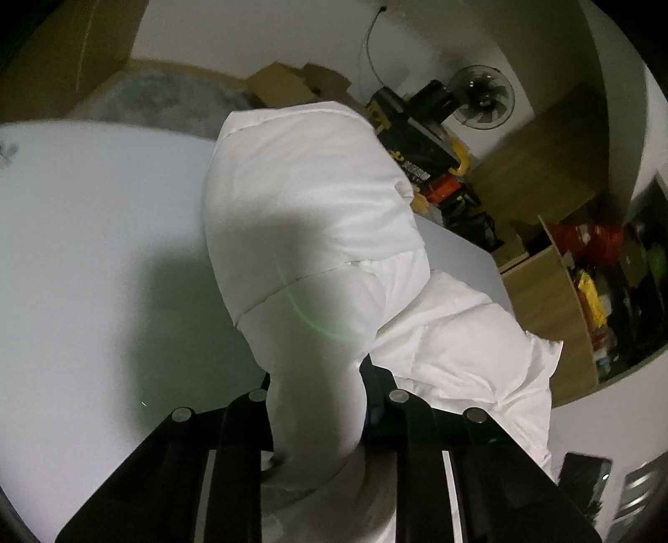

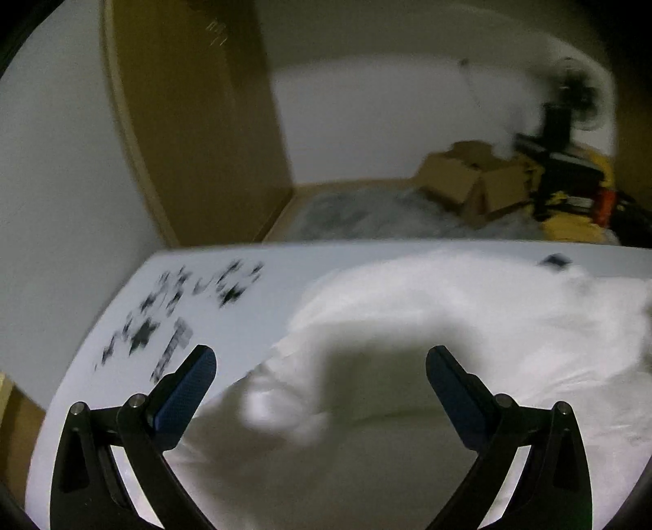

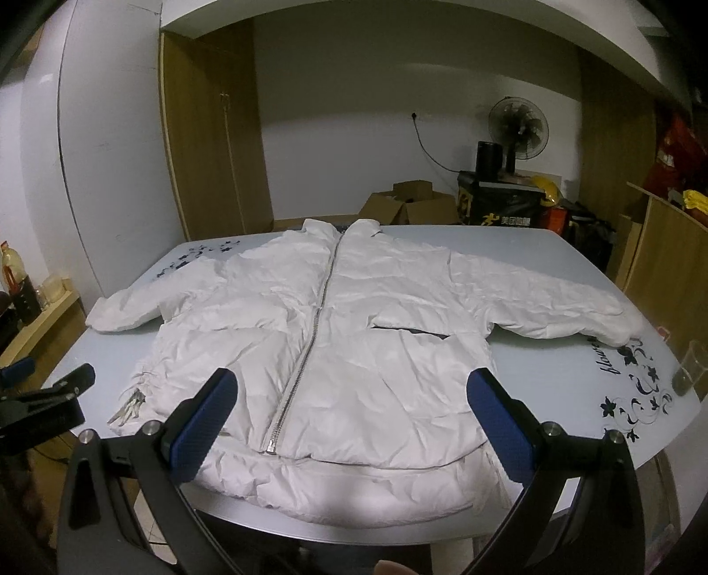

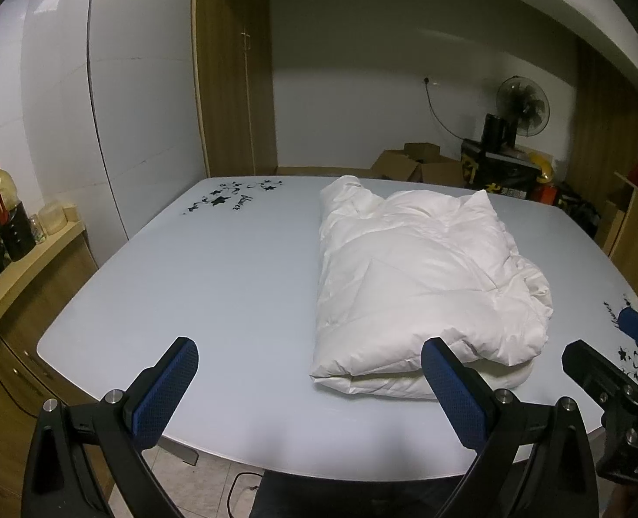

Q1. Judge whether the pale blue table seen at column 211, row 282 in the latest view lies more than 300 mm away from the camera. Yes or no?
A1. Yes

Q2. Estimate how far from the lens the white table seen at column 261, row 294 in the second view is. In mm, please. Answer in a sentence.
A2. The camera depth at the white table seen at column 261, row 294 in the second view is 319 mm.

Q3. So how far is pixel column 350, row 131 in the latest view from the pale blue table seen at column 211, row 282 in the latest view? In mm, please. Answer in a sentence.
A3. Pixel column 350, row 131 in the latest view and the pale blue table seen at column 211, row 282 in the latest view sit about 1805 mm from each other.

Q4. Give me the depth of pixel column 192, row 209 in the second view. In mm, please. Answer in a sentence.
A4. The distance from the camera to pixel column 192, row 209 in the second view is 682 mm.

